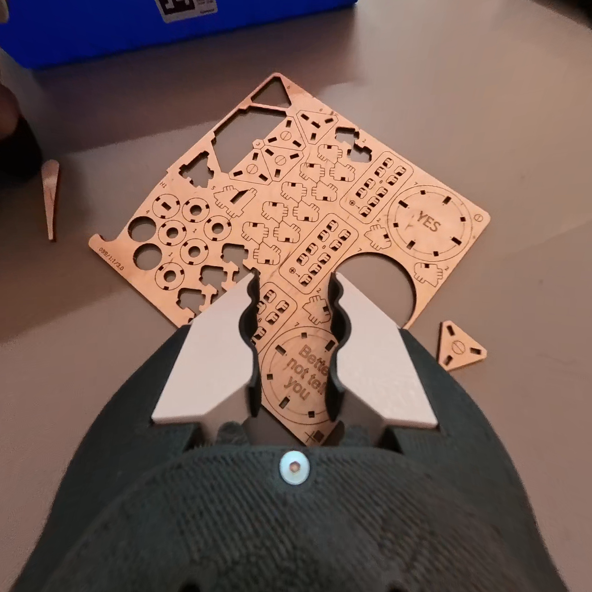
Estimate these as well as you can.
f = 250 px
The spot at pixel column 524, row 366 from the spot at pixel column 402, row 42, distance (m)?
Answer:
0.251 meters.
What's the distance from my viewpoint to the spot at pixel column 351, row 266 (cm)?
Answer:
15.8 centimeters.
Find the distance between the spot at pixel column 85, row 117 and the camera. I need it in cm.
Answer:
18.0 centimeters.
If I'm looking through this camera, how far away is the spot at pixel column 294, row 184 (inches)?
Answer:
6.6 inches.
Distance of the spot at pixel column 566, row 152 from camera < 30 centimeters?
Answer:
Yes.
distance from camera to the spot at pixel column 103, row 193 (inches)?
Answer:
6.6 inches.
